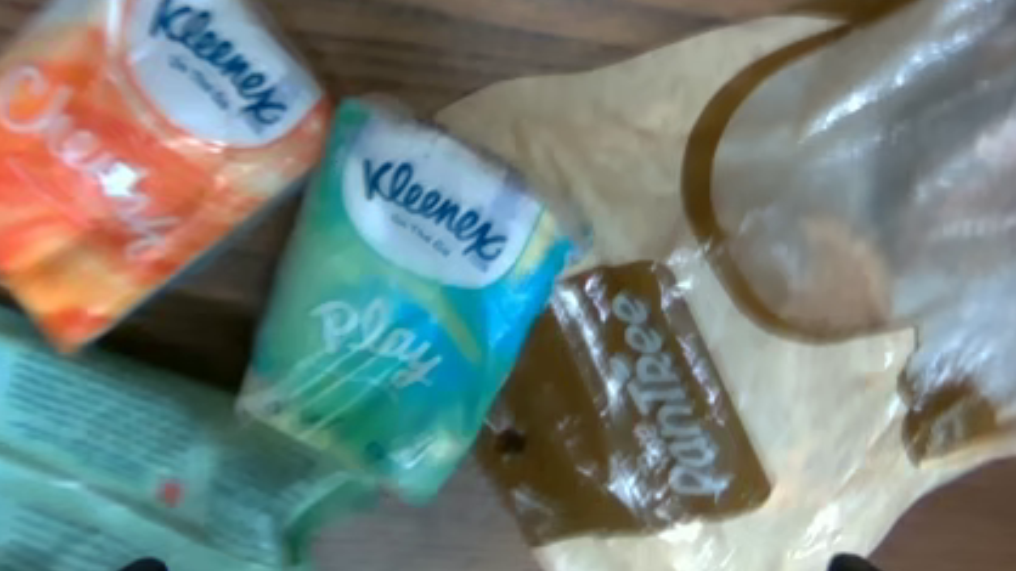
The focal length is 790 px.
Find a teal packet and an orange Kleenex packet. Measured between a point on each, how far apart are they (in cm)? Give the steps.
Teal packet: at (424, 261), depth ≈ 15.0 cm
Orange Kleenex packet: at (139, 125), depth ≈ 14.9 cm
Offset across the image ≈ 6.0 cm
Depth offset = 15.0 − 14.9 = 0.1 cm
Straight-line distance = √(offset across the image² + depth offset²) = √(6.0² + 0.1²) = 6.0 cm
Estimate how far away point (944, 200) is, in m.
0.175
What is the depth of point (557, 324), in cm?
17.8
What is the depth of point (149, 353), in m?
0.191
